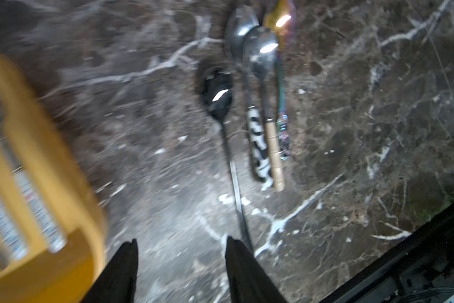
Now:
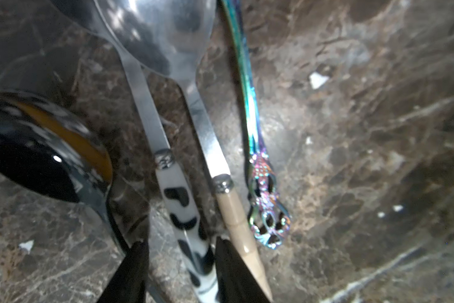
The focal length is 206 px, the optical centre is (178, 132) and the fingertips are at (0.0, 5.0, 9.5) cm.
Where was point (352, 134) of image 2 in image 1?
[313, 114]
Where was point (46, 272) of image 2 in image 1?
[185, 155]
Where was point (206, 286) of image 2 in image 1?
[263, 165]
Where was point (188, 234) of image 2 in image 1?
[258, 138]
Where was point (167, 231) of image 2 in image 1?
[245, 142]
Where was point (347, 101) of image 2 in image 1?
[310, 100]
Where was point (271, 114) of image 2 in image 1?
[286, 100]
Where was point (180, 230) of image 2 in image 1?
[255, 136]
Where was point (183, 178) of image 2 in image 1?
[258, 114]
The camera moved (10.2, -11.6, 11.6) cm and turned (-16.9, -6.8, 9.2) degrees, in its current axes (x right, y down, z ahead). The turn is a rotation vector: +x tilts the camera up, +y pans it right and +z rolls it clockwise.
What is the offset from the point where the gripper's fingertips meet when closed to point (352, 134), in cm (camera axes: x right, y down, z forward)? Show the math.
Same point in image 1: (313, 114)
Lens distortion: small
With the camera's turn undone = (313, 114) rotated by (16.9, 6.8, -9.2) degrees = (356, 15)
Shift in y = 15 - 134 = -119 px
Pixels from centre = 15 - 132 = -117 px
Depth = (focal length × move down - pixels from centre × move ahead) / shift = (206 × (-11.6) - (-117) × 11.6) / (-119) = (-2389.6 - (-1357.2)) / (-119) = -1032.4 / (-119) = 8.7 cm
Right of the camera = (x - centre x) × depth / focal length = (352 - 178) × 8.7 / 206 = 7.3 cm
Down from the camera = (y - centre y) × depth / focal length = (134 - 132) × 8.7 / 206 = 0.1 cm
From the fingertips = (right, down, depth) - fingertips = (7.3, 0.1, 8.7) - (0.0, 5.0, 9.5) = (7.3, -4.9, -0.8) cm
Would closing now pinch that exact spot? no
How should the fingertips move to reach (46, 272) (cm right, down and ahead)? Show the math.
Same point in image 1: (185, 155)
Lens distortion: small
With the camera's turn undone = (185, 155) rotated by (16.9, 6.8, -9.2) degrees = (209, 90)
Shift in y = 90 - 272 = -182 px
Pixels from centre = 90 - 132 = -42 px
Depth = (focal length × move down - pixels from centre × move ahead) / shift = (206 × (-11.6) - (-42) × 11.6) / (-182) = (-2389.6 - (-487.2)) / (-182) = -1902.4 / (-182) = 10.5 cm
Right of the camera ≈ -6.8 cm
Down from the camera ≈ 6.7 cm
From the fingertips = (right, down, depth) - fingertips = (-6.8, 6.7, 10.5) - (0.0, 5.0, 9.5) = (-6.8, 1.7, 1.0) cm
Would closing now pinch that exact spot? no
